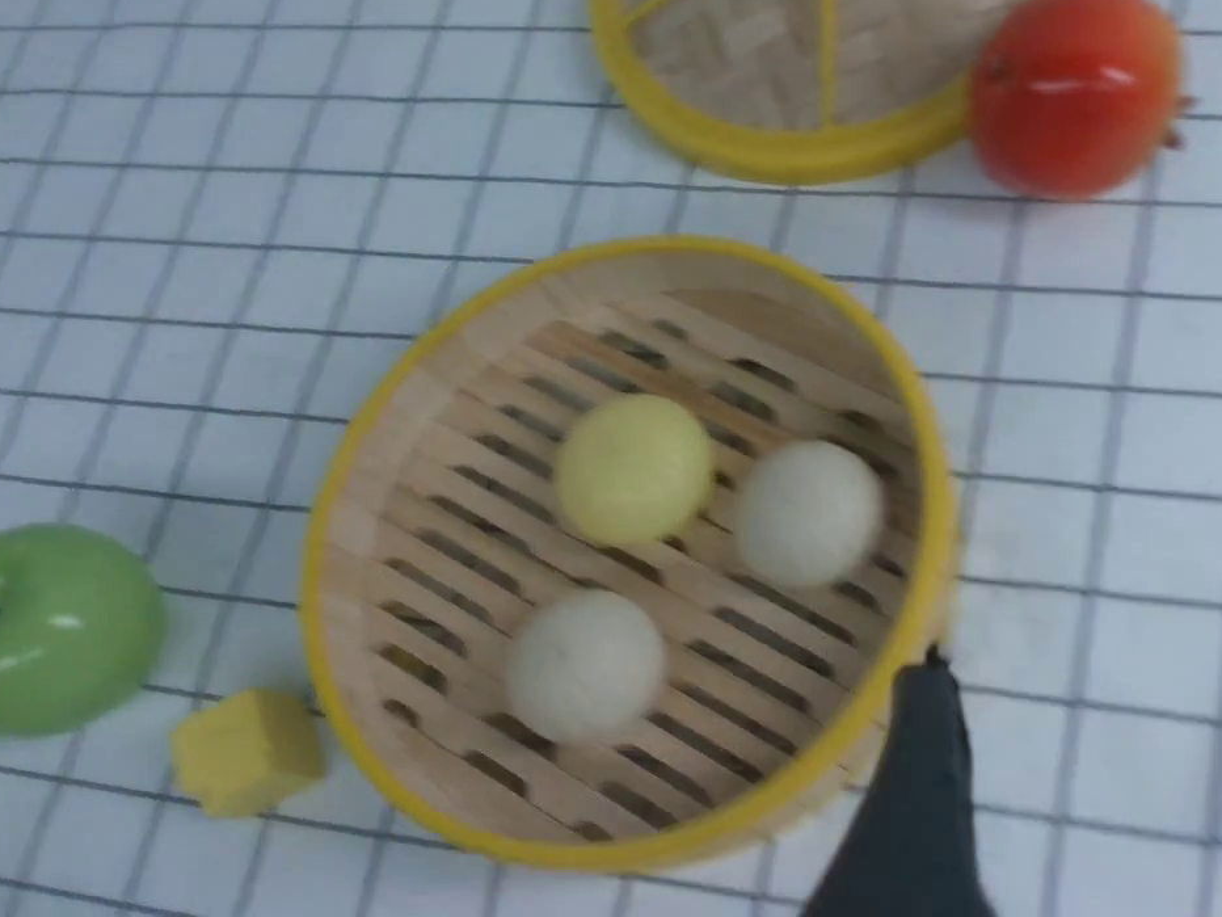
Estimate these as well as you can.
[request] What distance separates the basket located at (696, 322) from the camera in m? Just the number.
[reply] 0.455
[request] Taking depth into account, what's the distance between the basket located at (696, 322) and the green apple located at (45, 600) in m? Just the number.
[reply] 0.263
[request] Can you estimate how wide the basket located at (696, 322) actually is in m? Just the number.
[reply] 0.227
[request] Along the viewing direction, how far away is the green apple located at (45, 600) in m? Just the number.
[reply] 0.443
